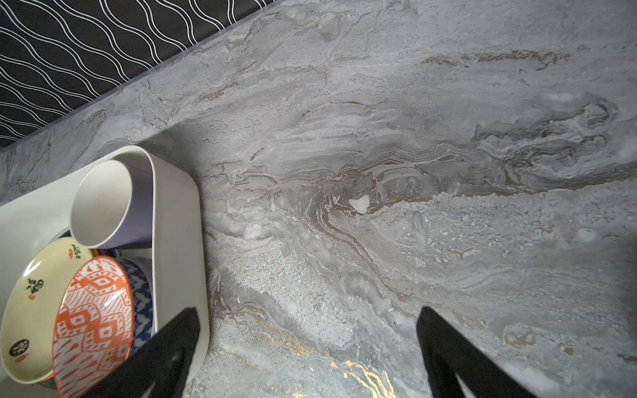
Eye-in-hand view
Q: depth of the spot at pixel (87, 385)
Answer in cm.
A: The spot at pixel (87, 385) sits about 21.0 centimeters away.
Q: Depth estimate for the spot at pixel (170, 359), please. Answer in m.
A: The camera is 0.076 meters from the spot at pixel (170, 359).
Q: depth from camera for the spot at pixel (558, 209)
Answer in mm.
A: Approximately 187 millimeters.
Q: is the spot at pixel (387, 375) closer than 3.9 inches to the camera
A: No.
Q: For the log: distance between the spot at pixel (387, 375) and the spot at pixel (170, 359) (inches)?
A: Approximately 7.8 inches.
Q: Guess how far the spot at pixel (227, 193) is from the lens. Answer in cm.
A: It's about 29.2 centimeters away.
